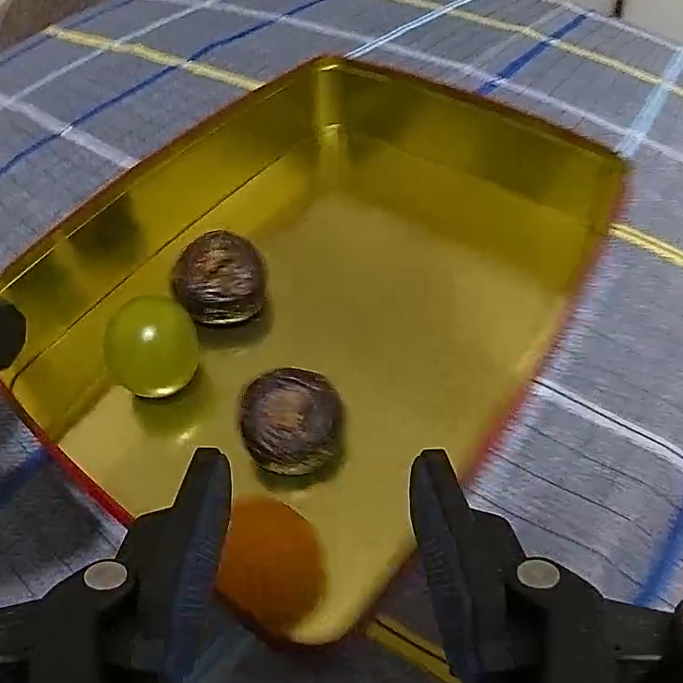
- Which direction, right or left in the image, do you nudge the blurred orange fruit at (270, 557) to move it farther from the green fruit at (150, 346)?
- Right
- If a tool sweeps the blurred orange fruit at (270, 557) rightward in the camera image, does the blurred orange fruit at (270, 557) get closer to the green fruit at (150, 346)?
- No
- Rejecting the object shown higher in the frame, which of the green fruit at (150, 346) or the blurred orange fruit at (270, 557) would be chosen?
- The blurred orange fruit
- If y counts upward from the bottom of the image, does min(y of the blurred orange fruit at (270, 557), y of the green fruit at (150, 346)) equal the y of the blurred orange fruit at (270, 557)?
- Yes
